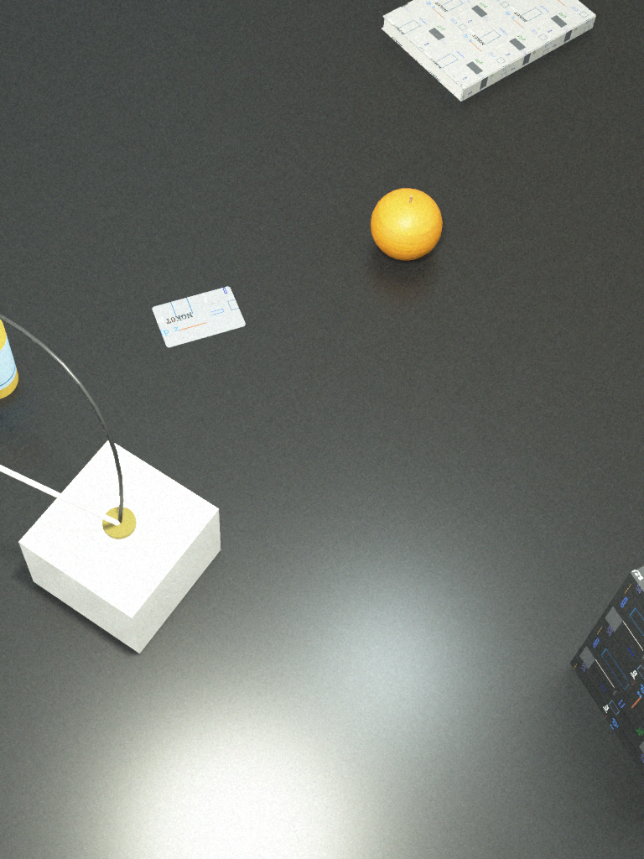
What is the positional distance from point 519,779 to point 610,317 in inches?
20.08

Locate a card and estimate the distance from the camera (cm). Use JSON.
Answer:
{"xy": [198, 316], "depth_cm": 129.1}

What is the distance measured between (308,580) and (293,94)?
0.62 metres

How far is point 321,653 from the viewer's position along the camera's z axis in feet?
3.66

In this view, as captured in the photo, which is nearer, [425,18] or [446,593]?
[446,593]

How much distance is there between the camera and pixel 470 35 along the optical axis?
149.5 centimetres

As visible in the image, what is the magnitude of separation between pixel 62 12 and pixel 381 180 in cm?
46.0

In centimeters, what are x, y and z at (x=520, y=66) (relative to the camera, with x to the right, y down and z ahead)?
(24.0, -43.9, 149.6)

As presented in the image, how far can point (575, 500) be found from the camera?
120.6 centimetres

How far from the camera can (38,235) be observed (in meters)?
1.33

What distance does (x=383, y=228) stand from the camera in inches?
51.04

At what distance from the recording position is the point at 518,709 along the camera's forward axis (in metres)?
1.10

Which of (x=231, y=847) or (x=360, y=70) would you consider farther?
(x=360, y=70)

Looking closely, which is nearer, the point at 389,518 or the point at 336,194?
the point at 389,518

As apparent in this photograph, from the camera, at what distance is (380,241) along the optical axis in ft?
4.29

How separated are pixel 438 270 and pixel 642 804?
58.6 centimetres

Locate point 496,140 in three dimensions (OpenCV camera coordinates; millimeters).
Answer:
(203, -336, 1438)

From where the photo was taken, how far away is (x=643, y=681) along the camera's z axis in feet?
3.27
